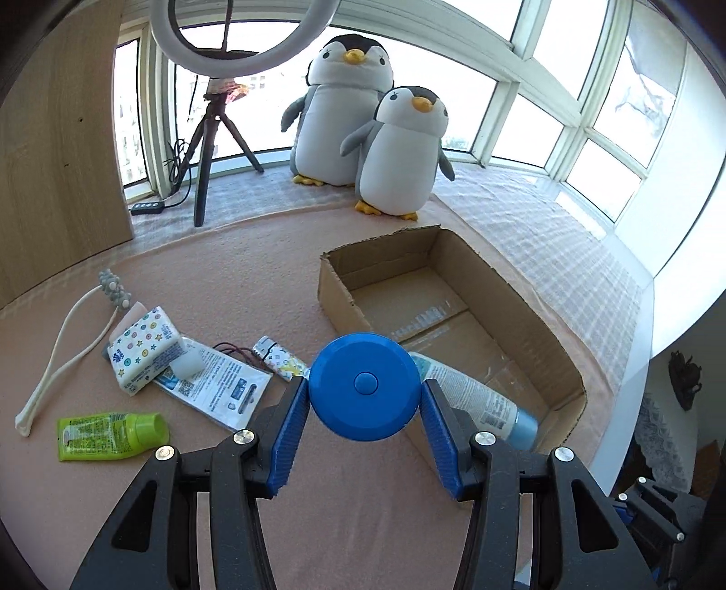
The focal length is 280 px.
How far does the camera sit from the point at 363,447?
0.686ft

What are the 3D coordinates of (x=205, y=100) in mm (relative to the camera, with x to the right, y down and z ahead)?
(-227, -299, 266)

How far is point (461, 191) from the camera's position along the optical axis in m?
0.59

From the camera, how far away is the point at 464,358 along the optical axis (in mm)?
279

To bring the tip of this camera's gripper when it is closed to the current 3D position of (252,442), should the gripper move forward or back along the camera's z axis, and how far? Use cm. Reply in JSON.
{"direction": "back", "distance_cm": 5.7}

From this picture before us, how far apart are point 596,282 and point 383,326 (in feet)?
1.91

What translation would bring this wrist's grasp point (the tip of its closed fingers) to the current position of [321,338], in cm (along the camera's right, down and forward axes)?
(-4.2, -0.7, 13.7)

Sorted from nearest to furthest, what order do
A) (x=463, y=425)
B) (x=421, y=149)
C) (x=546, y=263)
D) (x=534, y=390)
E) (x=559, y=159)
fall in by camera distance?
(x=463, y=425), (x=534, y=390), (x=421, y=149), (x=546, y=263), (x=559, y=159)

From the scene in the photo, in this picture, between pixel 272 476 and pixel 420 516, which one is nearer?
pixel 272 476

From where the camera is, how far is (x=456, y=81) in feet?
1.78

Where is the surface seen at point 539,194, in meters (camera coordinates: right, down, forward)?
(0.622, -0.411, 0.794)

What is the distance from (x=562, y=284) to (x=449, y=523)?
46.7 centimetres

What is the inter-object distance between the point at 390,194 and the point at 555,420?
36.4 centimetres

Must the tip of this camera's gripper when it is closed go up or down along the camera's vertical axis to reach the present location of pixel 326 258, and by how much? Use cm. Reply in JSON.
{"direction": "up", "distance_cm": 8.0}

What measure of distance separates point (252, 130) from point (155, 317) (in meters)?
0.43

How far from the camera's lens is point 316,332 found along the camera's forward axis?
0.886 feet

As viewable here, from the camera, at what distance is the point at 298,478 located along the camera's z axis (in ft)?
0.60

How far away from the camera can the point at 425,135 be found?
1.070ft

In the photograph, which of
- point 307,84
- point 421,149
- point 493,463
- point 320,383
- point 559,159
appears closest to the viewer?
point 493,463

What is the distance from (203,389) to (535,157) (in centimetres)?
150.1

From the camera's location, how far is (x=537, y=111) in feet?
2.50

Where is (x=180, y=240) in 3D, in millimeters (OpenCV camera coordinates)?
(-250, -94, 310)

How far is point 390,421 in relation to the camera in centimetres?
10.9

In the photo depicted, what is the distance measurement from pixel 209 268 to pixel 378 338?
0.26 m

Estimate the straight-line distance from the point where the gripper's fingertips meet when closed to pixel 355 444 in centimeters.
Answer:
10.9

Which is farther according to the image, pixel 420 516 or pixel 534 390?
pixel 534 390

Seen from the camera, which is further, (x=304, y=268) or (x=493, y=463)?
(x=304, y=268)
